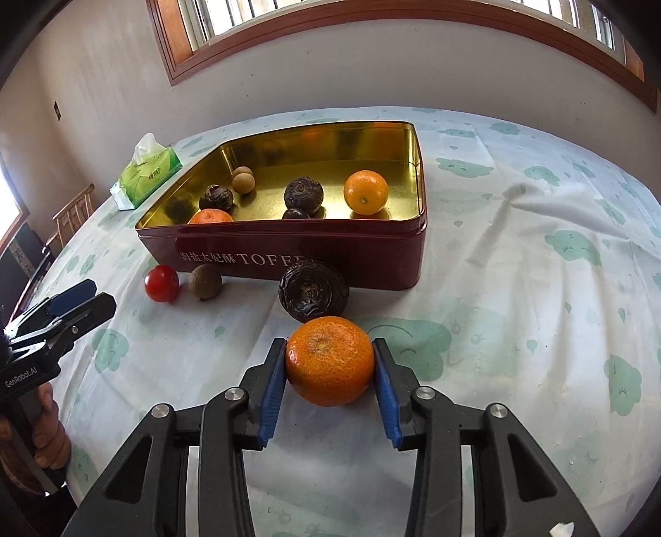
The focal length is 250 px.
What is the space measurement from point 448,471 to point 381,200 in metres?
0.175

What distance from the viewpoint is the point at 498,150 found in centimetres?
25.9

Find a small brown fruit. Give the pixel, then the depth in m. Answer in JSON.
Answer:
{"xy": [205, 281], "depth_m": 0.163}

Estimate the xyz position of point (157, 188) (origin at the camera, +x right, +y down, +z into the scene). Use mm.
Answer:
(-319, -173, 372)

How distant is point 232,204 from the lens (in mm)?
257

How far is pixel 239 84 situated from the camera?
56.3 centimetres

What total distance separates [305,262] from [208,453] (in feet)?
0.331

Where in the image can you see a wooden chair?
(72, 215)

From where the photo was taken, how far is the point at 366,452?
97mm

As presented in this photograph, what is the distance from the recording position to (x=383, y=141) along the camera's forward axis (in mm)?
238

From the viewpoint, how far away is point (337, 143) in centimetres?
25.5

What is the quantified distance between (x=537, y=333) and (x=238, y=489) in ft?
0.530

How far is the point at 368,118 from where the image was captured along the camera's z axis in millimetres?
381

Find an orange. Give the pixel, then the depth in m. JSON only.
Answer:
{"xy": [329, 360], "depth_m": 0.097}

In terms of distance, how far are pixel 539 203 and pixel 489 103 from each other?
41.9 centimetres

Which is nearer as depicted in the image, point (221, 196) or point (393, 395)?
point (393, 395)

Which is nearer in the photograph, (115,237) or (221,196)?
(221,196)

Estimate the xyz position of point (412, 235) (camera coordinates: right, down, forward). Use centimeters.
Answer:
(4.1, -2.3, 11.9)

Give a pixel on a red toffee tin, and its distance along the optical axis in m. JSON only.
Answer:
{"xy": [372, 264], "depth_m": 0.139}

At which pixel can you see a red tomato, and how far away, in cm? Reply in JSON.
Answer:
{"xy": [162, 283], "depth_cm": 16.6}

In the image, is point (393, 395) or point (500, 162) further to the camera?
point (500, 162)

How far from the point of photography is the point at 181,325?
0.531 ft

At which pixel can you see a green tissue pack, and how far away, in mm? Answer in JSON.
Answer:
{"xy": [145, 173], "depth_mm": 338}
